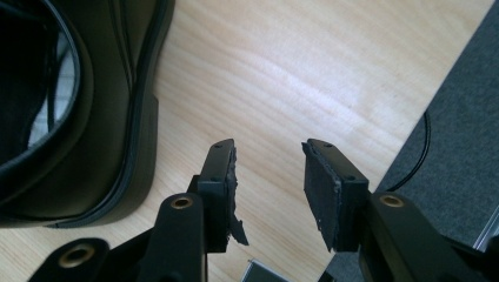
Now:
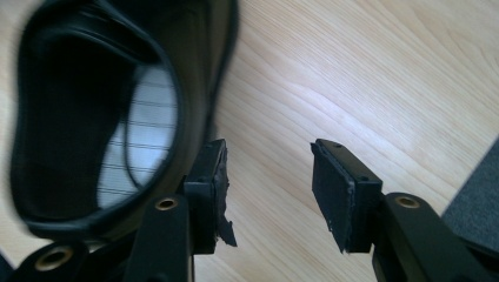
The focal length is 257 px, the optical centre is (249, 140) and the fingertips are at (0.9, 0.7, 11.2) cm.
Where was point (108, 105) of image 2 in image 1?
[27, 78]
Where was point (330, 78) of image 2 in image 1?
[271, 39]
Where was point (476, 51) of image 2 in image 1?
[416, 1]
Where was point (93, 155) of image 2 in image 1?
[16, 134]
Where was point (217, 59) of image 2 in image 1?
[144, 30]
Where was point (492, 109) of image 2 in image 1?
[434, 58]
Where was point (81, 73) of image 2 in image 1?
out of view
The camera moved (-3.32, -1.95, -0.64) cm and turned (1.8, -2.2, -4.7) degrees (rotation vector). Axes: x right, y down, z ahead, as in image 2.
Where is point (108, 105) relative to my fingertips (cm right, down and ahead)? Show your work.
Match in image 1: (27, 78)
Lens distortion: small
With the camera's turn undone = (27, 78) rotated by (-1.8, 2.2, 4.7) degrees = (51, 71)
Disparity in x = 51 − 108 = -57 px
Pixels from centre = 51 − 249 = -198 px
Depth = (focal length × move right − pixels from centre × move ahead) ÷ disparity = (257 × (-3.32) − (-198) × (-0.64)) ÷ (-57) = (-853.24 − 126.72) ÷ (-57) = -979.96 ÷ (-57) = 17.2 cm
Right of the camera = (x − centre x) × depth ÷ focal length = (108 − 249) × 17.2 ÷ 257 = -9.4 cm
Down from the camera = (y − centre y) × depth ÷ focal length = (105 − 140) × 17.2 ÷ 257 = -2.3 cm
From the fingertips = (right, down, depth) − fingertips = (-9.4, -2.3, 17.2) − (0.9, 0.7, 11.2) = (-10.3, -3.0, 6.0) cm
Would the fingertips close on that exact spot? no
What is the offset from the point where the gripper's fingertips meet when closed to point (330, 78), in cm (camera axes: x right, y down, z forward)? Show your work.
Match in image 1: (271, 39)
Lens distortion: small
With the camera's turn undone = (271, 39) rotated by (-1.8, 2.2, 4.7) degrees = (288, 50)
Disparity in x = 288 − 330 = -42 px
Pixels from centre = 288 − 249 = 39 px
Depth = (focal length × move right − pixels from centre × move ahead) ÷ disparity = (257 × (-3.32) − 39 × (-0.64)) ÷ (-42) = (-853.24 − (-24.96)) ÷ (-42) = -828.28 ÷ (-42) = 19.7 cm
Right of the camera = (x − centre x) × depth ÷ focal length = (330 − 249) × 19.7 ÷ 257 = 6.2 cm
Down from the camera = (y − centre y) × depth ÷ focal length = (78 − 140) × 19.7 ÷ 257 = -4.8 cm
From the fingertips = (right, down, depth) − fingertips = (6.2, -4.8, 19.7) − (0.9, 0.7, 11.2) = (5.3, -5.5, 8.5) cm
Would the fingertips close on that exact spot? no
